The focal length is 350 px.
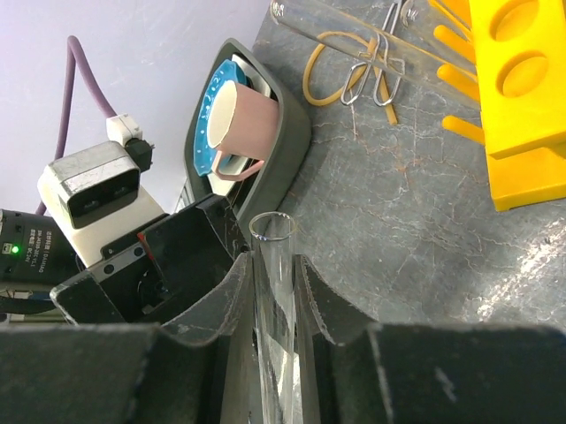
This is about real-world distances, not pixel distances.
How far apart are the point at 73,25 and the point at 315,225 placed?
0.563 m

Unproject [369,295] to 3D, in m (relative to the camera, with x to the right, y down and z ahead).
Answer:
(0.084, 0.079, 0.329)

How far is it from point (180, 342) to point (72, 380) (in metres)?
0.011

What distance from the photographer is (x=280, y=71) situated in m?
0.553

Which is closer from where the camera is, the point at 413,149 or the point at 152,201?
the point at 152,201

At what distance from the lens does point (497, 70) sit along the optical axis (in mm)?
170

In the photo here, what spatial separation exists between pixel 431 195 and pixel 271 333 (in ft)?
0.681

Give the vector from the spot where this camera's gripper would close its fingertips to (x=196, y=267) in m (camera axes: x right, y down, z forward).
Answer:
(-0.050, 0.013, 0.065)

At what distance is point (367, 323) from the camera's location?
75 mm

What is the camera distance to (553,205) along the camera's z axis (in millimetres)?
218

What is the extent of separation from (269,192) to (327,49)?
204mm

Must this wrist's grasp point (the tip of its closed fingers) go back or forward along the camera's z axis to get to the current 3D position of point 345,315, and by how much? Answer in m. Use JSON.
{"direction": "back", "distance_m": 0.069}

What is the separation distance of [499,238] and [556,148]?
0.294 feet

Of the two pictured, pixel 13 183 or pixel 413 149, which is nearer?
pixel 413 149

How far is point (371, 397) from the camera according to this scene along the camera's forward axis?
3.4 cm

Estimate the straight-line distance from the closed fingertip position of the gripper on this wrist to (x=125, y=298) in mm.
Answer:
102

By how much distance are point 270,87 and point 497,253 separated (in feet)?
1.190

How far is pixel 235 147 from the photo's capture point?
41.6 cm

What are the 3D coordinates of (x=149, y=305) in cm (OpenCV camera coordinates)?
(-7.8, 5.4, 20.3)

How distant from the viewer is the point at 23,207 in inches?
29.48

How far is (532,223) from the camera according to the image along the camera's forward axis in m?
0.226

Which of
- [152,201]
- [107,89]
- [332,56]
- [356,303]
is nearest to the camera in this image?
[152,201]

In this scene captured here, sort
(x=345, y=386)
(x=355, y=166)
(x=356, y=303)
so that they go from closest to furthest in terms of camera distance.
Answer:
(x=345, y=386), (x=356, y=303), (x=355, y=166)

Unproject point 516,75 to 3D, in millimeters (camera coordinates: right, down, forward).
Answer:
(115, -68, 168)

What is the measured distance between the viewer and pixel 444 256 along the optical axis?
0.273 meters

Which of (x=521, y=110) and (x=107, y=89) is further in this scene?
(x=107, y=89)

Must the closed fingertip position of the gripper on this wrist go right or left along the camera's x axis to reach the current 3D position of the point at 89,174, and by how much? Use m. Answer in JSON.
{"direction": "left", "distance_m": 0.099}
